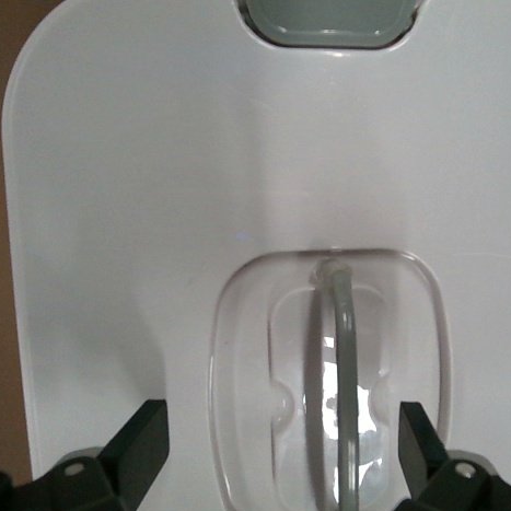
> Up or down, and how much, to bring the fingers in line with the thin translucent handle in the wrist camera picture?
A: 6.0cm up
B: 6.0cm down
A
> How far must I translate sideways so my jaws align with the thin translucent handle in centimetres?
1.9cm right
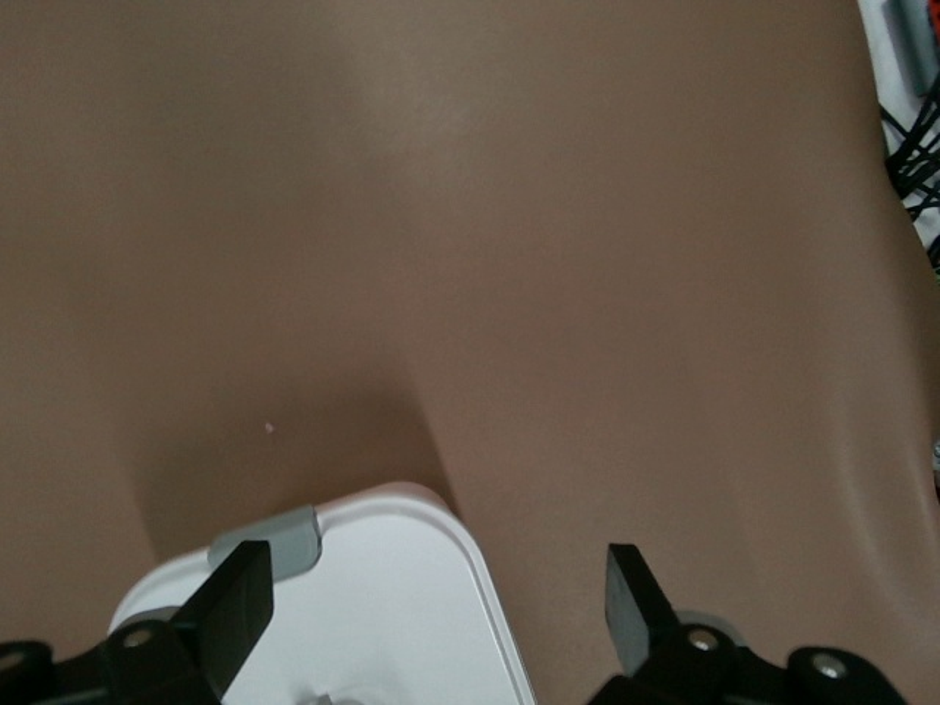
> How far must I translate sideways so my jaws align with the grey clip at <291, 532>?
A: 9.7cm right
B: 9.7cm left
B
